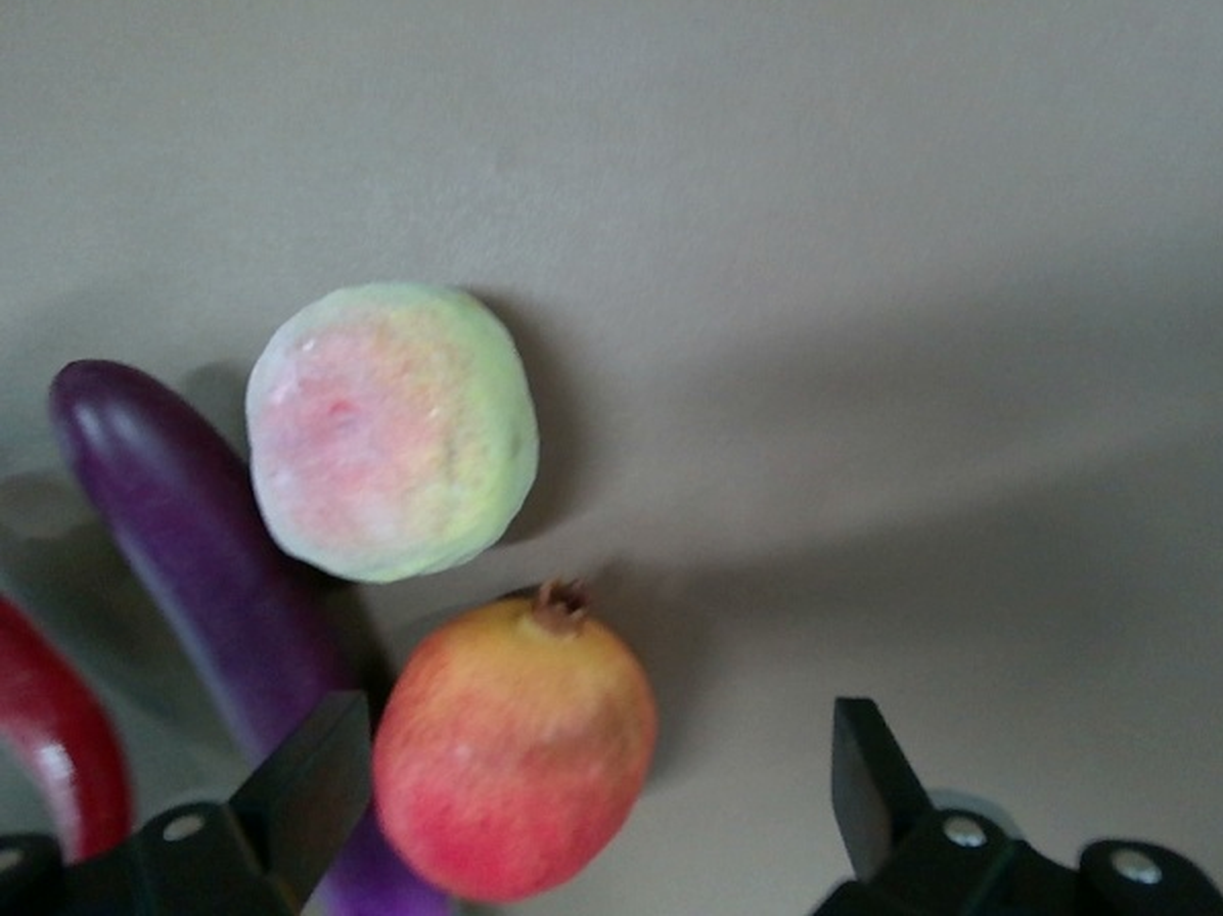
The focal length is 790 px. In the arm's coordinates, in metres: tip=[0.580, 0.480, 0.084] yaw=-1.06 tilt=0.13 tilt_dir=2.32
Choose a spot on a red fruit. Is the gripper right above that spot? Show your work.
Red fruit: at (516, 733)
Spot straight below the gripper: (656, 582)
Error right in the picture: about -0.026 m
Error up in the picture: about -0.015 m
Picture right, in the arm's axes = (cos(yaw), sin(yaw)) = (cos(-1.06), sin(-1.06)) = (0.489, -0.872)
Picture up, in the arm's axes = (-sin(yaw), cos(yaw)) = (0.872, 0.489)
Move = error right * picture right + error up * picture up = -0.026 * (0.489, -0.872) + (-0.015) * (0.872, 0.489) = (-0.026, 0.015) m
Goal = tip + move = (0.580, 0.480) + (-0.026, 0.015) = (0.554, 0.495) m
Length of the move = sqrt((-0.026)^2 + 0.015^2) = 0.030 m
Lined up (within 0.02 m)? 0.030 >= 0.02, so no
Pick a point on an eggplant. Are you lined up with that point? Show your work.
Eggplant: at (166, 481)
Spot straight below the gripper: (656, 582)
Error right in the picture: about -0.123 m
Error up in the picture: about 0.039 m
Picture right, in the arm's axes = (cos(yaw), sin(yaw)) = (cos(-1.06), sin(-1.06)) = (0.489, -0.872)
Picture up, in the arm's axes = (-sin(yaw), cos(yaw)) = (0.872, 0.489)
Move = error right * picture right + error up * picture up = -0.123 * (0.489, -0.872) + 0.039 * (0.872, 0.489) = (-0.026, 0.126) m
Goal = tip + move = (0.580, 0.480) + (-0.026, 0.126) = (0.554, 0.606) m
Length of the move = sqrt((-0.026)^2 + 0.126^2) = 0.129 m
Lined up (within 0.02 m)? 0.129 >= 0.02, so no
